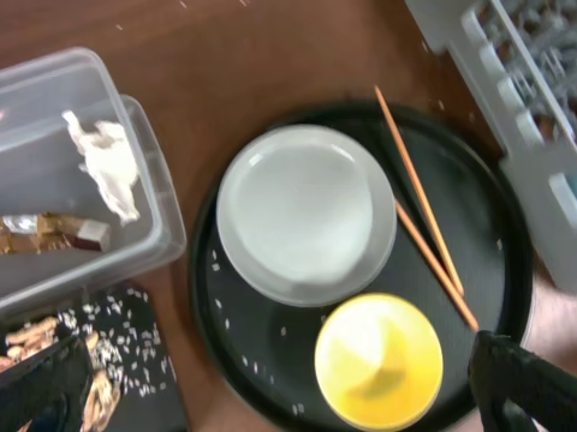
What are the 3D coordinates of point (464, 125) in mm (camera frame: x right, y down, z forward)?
(208, -107, 462)

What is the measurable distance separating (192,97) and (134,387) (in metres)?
0.31

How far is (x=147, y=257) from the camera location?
0.40m

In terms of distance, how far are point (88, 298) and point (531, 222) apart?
48.2 cm

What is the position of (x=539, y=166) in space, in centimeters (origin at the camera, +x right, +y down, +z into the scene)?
(25.5, -5.1, 39.8)

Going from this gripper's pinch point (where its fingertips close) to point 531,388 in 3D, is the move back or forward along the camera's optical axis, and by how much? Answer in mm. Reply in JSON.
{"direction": "back", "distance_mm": 21}

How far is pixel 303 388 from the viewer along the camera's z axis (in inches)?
15.66

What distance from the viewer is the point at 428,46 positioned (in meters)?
0.47

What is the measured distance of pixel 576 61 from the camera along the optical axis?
18.36 inches

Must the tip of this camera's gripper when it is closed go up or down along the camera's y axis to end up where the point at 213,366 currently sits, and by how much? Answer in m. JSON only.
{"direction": "down", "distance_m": 0.119}

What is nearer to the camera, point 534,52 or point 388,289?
point 388,289

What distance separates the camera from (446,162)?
44.9 cm

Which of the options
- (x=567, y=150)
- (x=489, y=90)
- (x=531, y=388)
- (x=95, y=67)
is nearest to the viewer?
(x=531, y=388)

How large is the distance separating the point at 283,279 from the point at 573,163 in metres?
0.30

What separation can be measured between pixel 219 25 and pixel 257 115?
12.1cm

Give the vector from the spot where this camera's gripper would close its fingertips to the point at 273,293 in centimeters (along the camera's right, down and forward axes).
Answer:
(-1.3, 4.4, 29.7)

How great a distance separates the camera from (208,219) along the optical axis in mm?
404

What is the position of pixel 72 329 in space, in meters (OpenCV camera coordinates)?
(-0.217, 0.114, 0.387)

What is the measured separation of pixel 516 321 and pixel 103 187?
0.44m

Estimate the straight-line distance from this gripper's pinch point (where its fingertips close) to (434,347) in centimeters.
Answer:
32.3

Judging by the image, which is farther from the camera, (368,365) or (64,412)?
(368,365)

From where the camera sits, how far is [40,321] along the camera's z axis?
386mm

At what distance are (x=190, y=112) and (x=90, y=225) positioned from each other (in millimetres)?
163

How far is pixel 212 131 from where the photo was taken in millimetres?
437

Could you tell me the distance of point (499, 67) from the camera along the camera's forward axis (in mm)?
405

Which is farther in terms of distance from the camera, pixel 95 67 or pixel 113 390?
pixel 113 390

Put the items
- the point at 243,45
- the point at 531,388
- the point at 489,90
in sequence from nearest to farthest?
the point at 531,388 → the point at 489,90 → the point at 243,45
